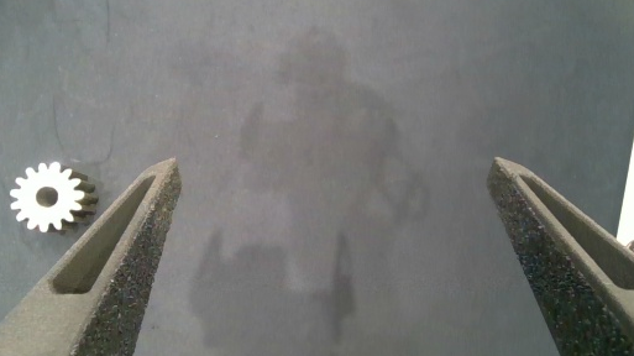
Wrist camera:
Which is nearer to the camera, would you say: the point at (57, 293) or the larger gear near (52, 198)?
the point at (57, 293)
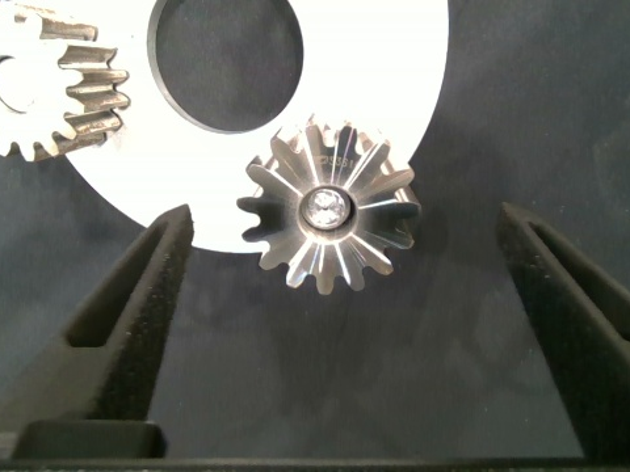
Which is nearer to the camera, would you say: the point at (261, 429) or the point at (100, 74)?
the point at (100, 74)
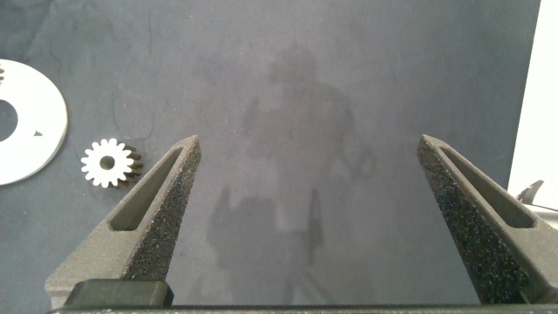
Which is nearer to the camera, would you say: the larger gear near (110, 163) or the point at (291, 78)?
the larger gear near (110, 163)
